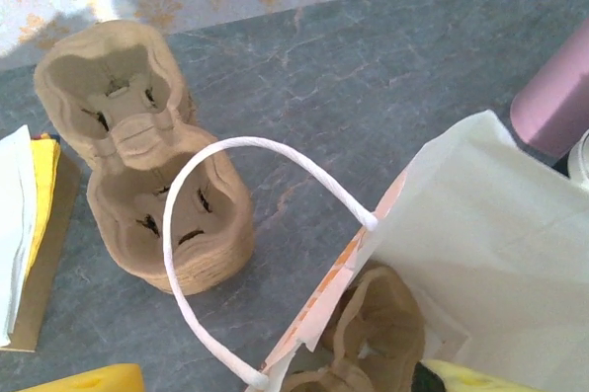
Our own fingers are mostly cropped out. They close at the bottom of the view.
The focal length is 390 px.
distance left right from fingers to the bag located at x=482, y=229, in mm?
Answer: Right: 105 millimetres.
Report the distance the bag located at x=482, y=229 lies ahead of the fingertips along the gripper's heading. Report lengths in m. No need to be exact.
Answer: 0.11 metres.
